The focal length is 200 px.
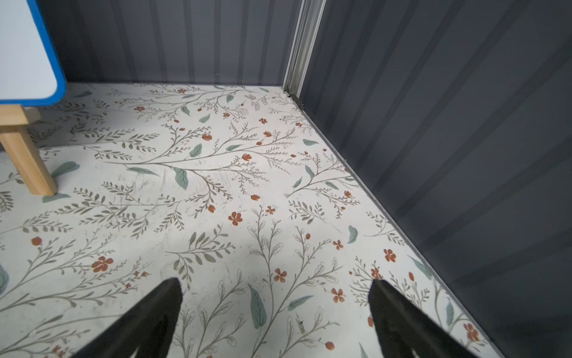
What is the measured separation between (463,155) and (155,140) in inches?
16.60

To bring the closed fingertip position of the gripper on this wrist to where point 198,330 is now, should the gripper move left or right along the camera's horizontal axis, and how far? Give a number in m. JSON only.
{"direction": "left", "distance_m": 0.067}

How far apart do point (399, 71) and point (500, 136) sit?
0.497 feet

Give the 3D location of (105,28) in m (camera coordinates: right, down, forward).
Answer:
(-0.292, -0.231, 0.337)

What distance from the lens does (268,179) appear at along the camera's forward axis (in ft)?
1.01

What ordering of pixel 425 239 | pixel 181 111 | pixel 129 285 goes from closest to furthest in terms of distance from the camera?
pixel 129 285 < pixel 425 239 < pixel 181 111

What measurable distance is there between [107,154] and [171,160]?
0.262 feet

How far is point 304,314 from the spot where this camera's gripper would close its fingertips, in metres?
0.12

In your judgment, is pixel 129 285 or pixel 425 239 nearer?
pixel 129 285

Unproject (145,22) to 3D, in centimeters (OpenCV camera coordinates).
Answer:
(-23.2, -25.0, 35.1)

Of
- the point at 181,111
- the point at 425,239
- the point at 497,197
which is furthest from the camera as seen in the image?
the point at 181,111

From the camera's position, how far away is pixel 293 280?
0.688 feet

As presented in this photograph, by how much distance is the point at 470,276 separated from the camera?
0.829 feet

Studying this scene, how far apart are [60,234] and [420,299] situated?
1.265 ft

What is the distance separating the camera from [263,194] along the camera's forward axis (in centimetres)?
28.5

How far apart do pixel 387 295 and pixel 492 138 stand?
0.25m

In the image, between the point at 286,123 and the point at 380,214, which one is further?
the point at 286,123

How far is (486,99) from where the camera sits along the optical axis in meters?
0.22

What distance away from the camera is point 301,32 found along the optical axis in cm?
45.2

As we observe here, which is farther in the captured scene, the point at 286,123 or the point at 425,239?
the point at 286,123

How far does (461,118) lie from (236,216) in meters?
0.30

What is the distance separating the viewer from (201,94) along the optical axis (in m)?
0.43

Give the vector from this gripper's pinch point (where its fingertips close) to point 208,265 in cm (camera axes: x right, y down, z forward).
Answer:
(-7.1, 3.3, 10.7)

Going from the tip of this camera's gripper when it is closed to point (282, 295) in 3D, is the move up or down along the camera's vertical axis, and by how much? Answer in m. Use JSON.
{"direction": "down", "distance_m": 0.059}

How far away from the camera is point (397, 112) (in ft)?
1.03

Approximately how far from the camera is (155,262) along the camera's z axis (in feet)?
0.64

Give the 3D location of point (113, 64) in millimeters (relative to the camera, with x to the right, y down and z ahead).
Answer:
(-306, -193, 372)
